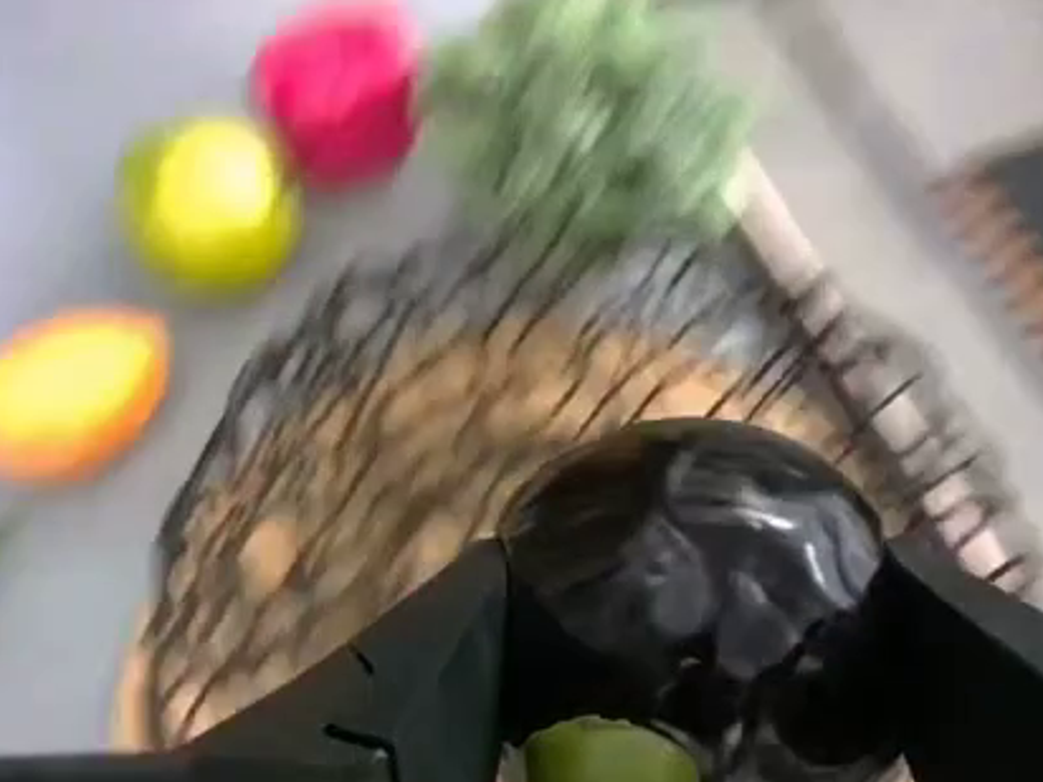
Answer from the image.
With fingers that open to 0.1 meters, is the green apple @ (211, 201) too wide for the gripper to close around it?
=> no
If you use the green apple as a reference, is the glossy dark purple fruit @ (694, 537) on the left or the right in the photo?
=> right
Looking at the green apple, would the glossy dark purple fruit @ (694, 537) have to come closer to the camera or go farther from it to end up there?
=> farther
